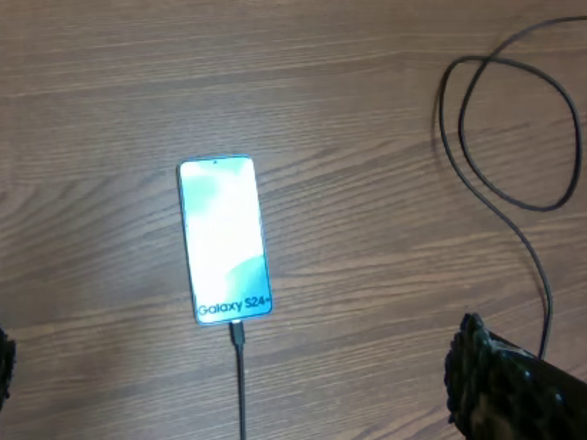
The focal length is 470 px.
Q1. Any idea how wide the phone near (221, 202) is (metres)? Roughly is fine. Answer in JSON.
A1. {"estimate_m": 0.08}

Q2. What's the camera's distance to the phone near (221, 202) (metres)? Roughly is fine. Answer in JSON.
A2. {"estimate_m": 0.46}

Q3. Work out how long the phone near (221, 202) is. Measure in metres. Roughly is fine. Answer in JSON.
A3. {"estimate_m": 0.16}

